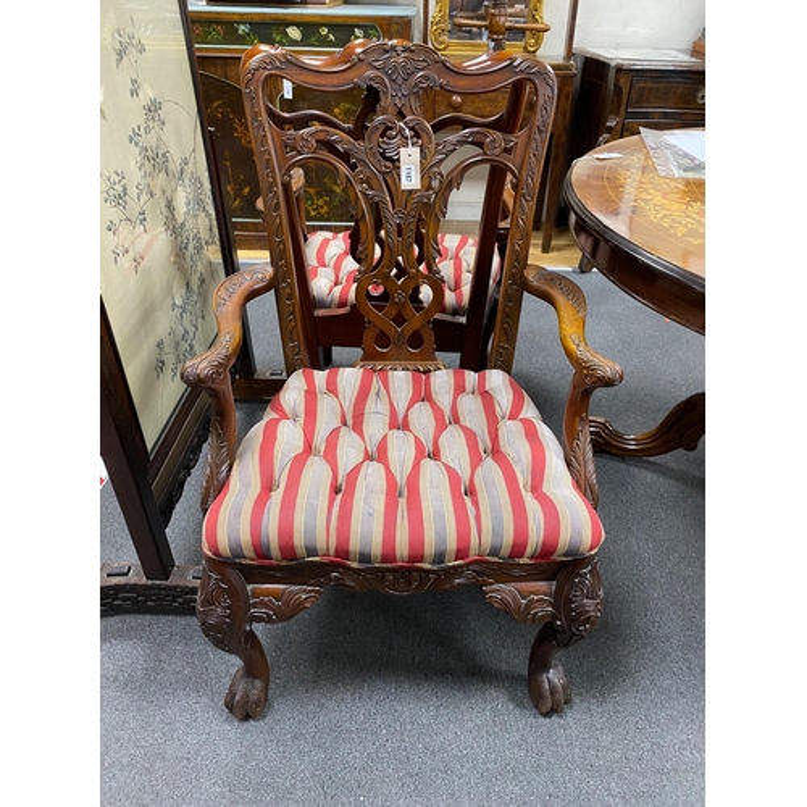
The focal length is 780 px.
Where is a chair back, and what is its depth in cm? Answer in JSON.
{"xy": [404, 192], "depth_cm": 155.3}
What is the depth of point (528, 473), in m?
1.407
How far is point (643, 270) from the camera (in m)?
1.412
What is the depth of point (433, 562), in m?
1.325
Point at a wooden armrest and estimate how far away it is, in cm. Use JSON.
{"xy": [221, 367], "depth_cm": 136.3}
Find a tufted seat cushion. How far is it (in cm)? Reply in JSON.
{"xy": [401, 475], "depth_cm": 142.6}
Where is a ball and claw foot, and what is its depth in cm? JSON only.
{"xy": [246, 694], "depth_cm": 155.6}
